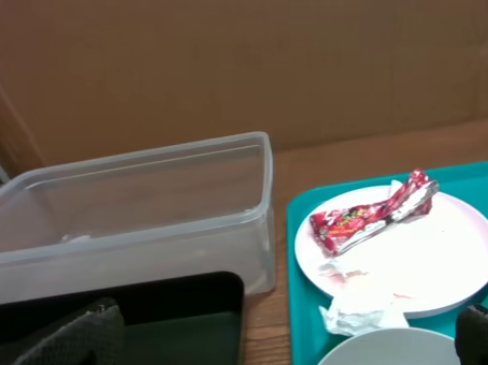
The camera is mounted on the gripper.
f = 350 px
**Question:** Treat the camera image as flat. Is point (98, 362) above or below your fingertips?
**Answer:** below

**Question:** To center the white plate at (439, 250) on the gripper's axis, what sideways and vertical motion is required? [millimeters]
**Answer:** right 142, down 122

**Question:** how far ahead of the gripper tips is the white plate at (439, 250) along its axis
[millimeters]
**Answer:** 205

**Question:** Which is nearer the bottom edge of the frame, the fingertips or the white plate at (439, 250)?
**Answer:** the fingertips

